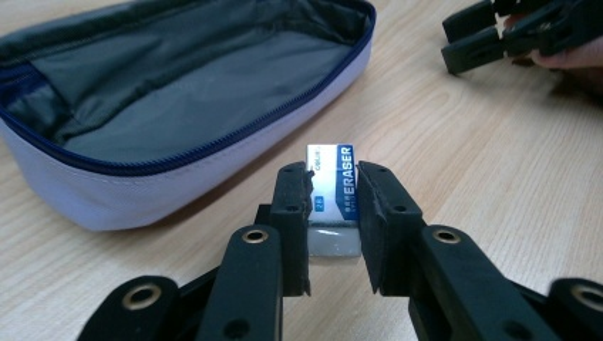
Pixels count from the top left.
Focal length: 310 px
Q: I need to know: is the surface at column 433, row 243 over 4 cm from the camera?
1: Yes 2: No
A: 1
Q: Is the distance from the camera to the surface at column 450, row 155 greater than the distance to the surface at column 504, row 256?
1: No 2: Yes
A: 2
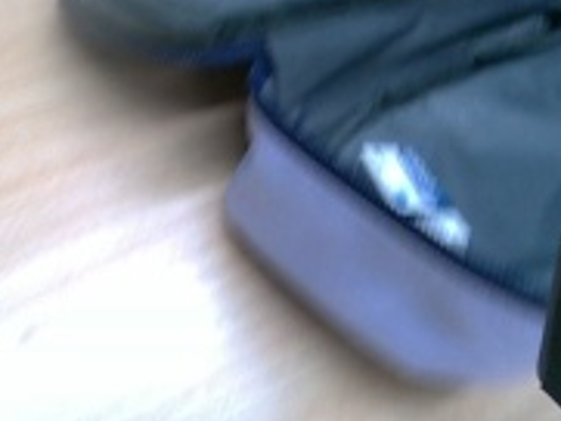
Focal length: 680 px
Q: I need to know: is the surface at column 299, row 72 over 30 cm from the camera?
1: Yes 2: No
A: 2
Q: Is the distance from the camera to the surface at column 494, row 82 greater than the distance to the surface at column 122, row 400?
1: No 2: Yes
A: 2
